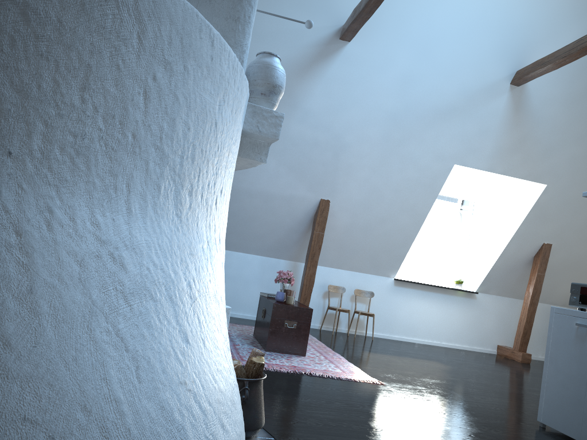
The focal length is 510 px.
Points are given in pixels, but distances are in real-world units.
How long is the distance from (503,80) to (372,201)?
88.1 inches

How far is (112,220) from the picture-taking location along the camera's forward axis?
3.95 ft

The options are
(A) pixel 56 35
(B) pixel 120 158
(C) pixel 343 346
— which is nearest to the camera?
(A) pixel 56 35

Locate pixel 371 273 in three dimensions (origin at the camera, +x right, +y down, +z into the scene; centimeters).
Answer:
(122, 84, 797)

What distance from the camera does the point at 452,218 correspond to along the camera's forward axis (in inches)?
557

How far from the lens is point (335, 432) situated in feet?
9.62

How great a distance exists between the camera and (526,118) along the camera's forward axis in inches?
255

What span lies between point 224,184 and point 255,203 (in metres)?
5.19

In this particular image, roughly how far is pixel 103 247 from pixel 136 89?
0.42 metres

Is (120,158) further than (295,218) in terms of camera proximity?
No

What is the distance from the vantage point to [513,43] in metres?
5.87

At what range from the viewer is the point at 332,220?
23.9ft

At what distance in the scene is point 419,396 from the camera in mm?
4232

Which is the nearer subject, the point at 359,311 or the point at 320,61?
the point at 320,61

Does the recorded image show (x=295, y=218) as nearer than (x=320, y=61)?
No

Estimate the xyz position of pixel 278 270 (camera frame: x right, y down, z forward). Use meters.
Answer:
(-0.23, 0.76, 7.67)

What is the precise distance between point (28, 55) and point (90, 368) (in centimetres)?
65

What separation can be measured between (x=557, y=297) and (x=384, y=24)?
566 centimetres

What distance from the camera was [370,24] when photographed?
223 inches

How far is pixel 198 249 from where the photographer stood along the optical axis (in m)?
1.55

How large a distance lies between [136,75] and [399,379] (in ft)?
14.0

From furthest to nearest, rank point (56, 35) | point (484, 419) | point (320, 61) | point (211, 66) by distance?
1. point (320, 61)
2. point (484, 419)
3. point (211, 66)
4. point (56, 35)

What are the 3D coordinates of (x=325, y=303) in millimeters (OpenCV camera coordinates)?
(497, 1289, 7801)
